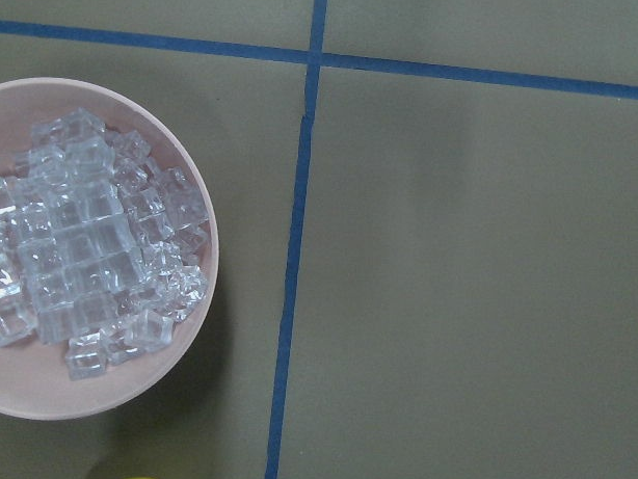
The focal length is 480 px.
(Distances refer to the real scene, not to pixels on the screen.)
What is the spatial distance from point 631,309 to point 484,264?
0.124 m

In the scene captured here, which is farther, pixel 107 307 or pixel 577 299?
pixel 577 299

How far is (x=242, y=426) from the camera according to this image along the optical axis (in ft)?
1.262

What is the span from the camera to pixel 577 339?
38.6 centimetres

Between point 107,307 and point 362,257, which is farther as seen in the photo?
point 362,257

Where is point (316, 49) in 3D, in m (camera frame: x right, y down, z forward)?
(-0.002, -0.148, 0.375)

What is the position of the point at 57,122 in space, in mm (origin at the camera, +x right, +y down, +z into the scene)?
(-172, -77, 314)

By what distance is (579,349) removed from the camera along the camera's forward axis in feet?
1.267

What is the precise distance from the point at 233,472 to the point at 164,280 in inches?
6.87

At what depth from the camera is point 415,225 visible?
38.1cm

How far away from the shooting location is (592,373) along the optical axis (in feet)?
1.270

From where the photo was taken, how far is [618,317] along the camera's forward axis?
1.265ft

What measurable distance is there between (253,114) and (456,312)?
22.4cm

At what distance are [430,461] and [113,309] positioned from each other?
27.2 cm

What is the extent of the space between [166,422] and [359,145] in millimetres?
268

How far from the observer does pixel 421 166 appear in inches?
14.92

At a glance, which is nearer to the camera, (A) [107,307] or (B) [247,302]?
(A) [107,307]

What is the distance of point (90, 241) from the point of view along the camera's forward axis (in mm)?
316

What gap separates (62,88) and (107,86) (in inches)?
3.68

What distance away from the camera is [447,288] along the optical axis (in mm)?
383

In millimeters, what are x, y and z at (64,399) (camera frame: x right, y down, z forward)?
(-160, 101, 302)
